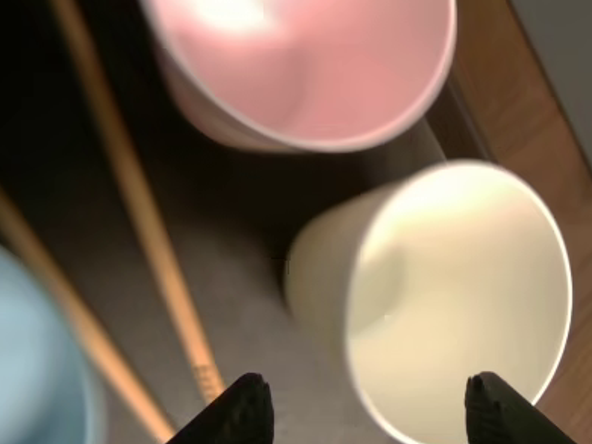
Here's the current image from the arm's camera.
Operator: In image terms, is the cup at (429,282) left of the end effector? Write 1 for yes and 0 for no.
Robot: 0
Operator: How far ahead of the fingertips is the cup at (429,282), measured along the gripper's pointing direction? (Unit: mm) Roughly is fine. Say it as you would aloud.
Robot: One hundred one millimetres
